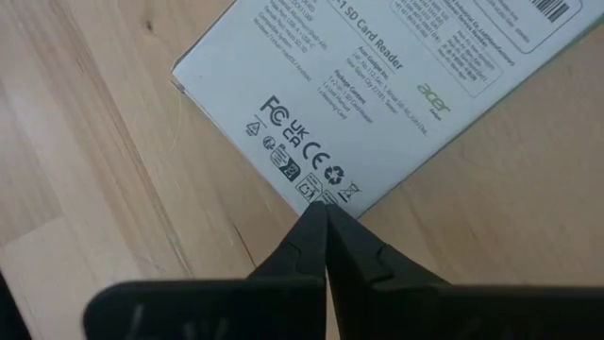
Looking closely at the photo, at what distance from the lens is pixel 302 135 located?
0.096 meters

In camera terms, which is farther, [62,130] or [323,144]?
[62,130]

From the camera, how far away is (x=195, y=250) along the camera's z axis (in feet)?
0.385

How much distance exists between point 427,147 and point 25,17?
0.156 metres

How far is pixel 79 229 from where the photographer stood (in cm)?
12.1

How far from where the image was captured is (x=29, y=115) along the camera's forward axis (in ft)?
0.394

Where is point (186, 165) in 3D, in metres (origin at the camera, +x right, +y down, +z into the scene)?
(-0.043, -0.001, 0.115)

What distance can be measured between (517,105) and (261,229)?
0.098 meters

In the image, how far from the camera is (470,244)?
0.107 meters

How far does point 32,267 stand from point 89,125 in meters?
0.065

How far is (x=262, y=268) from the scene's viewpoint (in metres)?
0.063

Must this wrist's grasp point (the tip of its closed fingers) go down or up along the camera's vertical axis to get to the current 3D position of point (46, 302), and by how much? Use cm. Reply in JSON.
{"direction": "down", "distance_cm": 3.6}

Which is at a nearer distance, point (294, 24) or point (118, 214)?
point (294, 24)

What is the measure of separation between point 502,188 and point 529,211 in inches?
0.48

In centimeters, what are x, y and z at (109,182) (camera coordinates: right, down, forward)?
(-7.5, 0.5, 11.9)

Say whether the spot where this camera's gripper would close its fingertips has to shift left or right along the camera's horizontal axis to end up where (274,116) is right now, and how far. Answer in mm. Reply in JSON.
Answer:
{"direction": "left", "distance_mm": 19}

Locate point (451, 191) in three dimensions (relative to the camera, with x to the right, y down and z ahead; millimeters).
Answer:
(53, 8, 106)

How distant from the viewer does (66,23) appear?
0.116 m

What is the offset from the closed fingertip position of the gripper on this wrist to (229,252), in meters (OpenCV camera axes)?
(-0.037, 0.013, 0.007)

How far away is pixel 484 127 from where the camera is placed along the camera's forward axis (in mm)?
104

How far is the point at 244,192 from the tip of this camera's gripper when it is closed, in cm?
3.3

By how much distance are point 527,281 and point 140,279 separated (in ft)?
0.470

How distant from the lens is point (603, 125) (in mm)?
100

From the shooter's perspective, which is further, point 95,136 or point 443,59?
point 95,136

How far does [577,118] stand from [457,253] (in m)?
0.060
